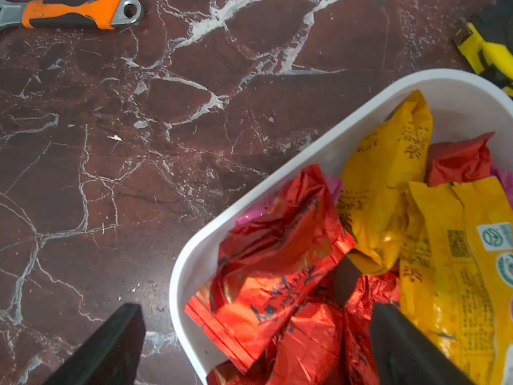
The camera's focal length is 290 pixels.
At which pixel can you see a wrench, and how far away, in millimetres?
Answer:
(47, 12), 269 millimetres
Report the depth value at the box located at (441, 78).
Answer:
Along the camera's viewing axis, the box located at (441, 78) is 173 millimetres out.
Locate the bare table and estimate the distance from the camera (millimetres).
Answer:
(75, 167), 273 millimetres
